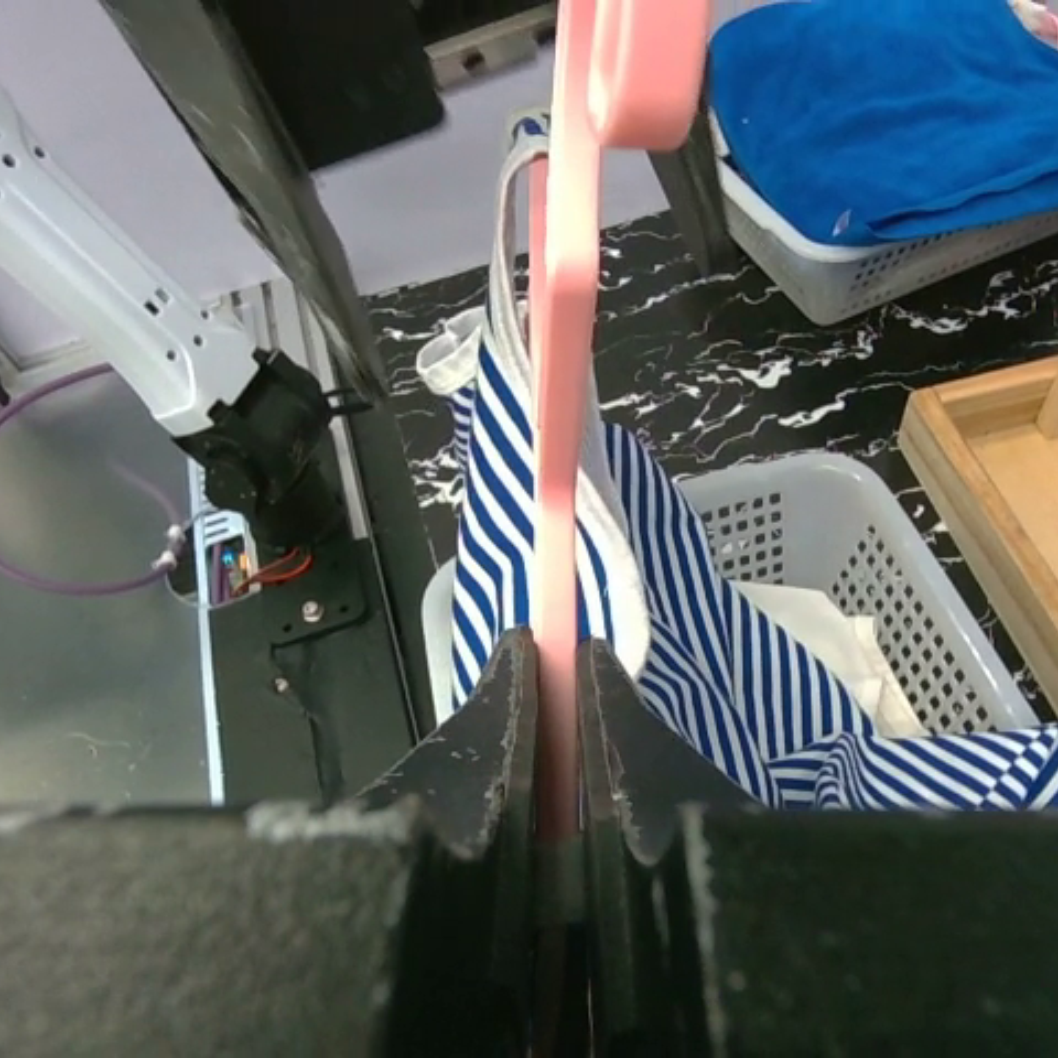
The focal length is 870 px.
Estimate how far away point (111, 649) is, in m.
0.604
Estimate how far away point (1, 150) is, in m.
0.413
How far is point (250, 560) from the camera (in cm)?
63.0
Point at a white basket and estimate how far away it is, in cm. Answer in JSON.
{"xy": [816, 523], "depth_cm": 50.3}
